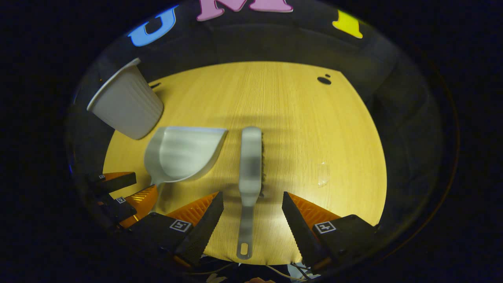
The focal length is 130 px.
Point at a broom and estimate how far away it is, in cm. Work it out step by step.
Location: (250, 165)
Edges: (239, 192), (262, 193)
Size in pixels = sqrt((262 - 239)^2 + (193 - 192)^2) = 23 px
Physical size ≈ 3.4 cm
Depth = focal length * physical size / size in pixels = 130 * 3.4 / 23 = 19.2 cm
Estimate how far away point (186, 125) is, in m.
0.275
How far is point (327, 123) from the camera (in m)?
0.253
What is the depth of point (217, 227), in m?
0.177
